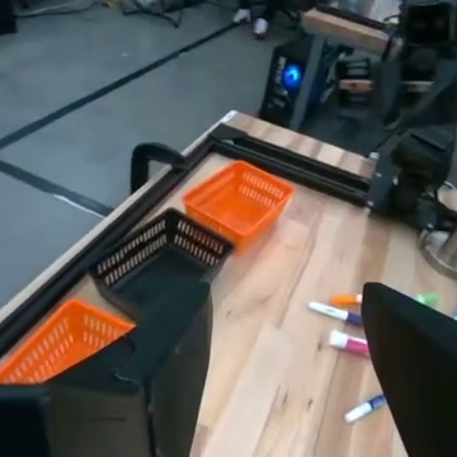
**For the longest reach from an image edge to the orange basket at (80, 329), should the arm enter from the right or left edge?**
Right

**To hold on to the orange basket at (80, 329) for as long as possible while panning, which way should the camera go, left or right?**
Left

